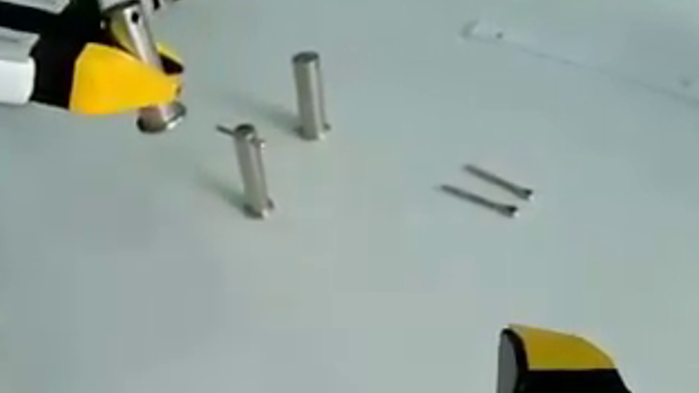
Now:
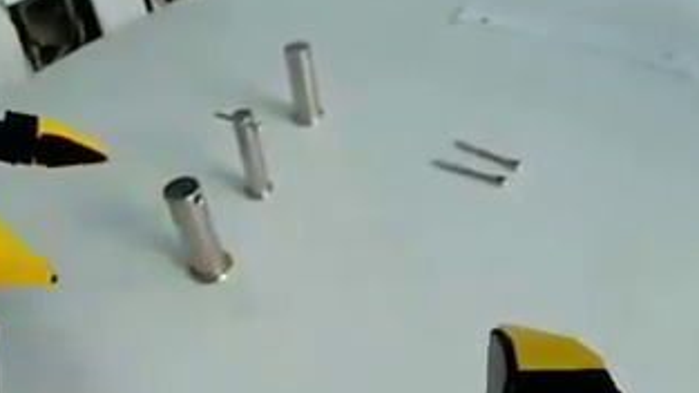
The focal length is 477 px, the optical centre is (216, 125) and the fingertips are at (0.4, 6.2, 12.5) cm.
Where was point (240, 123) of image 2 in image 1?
[241, 139]
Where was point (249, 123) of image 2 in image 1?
[251, 140]
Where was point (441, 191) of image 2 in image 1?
[450, 217]
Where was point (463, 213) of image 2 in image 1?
[472, 240]
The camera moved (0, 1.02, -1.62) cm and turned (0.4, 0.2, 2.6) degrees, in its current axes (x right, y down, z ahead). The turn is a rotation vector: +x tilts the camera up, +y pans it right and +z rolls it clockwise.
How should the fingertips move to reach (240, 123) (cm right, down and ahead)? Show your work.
In image 1: (241, 139)
Lens distortion: small
Corrected for the turn = (241, 139) rotated by (-0.4, -0.2, -2.6) degrees = (240, 141)
Shift in y = 141 - 123 = 18 px
Pixels from centre = 141 - 125 = 16 px
Depth = (focal length × move down - pixels from centre × move ahead) / shift = (477 × 1.02 - 16 × (-1.62)) / 18 = (486.54 - (-25.92)) / 18 = 512.46 / 18 = 28.5 cm
Right of the camera = (x - centre x) × depth / focal length = (240 - 216) × 28.5 / 477 = 1.4 cm
Down from the camera = (y - centre y) × depth / focal length = (123 - 125) × 28.5 / 477 = -0.1 cm
Offset = (right, down, depth) - fingertips = (1.4, -0.1, 28.5) - (0.4, 6.2, 12.5) = (1.0, -6.3, 16.0) cm
Between the fingers? no
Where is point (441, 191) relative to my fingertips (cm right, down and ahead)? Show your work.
In image 1: (450, 217)
Lens distortion: too large to triangulate
Depth ≈ 27.7 cm
Right of the camera ≈ 14.3 cm
Down from the camera ≈ 4.2 cm
Offset = (right, down, depth) - fingertips = (14.3, 4.2, 27.7) - (0.4, 6.2, 12.5) = (13.9, -2.0, 15.2) cm
Between the fingers? no
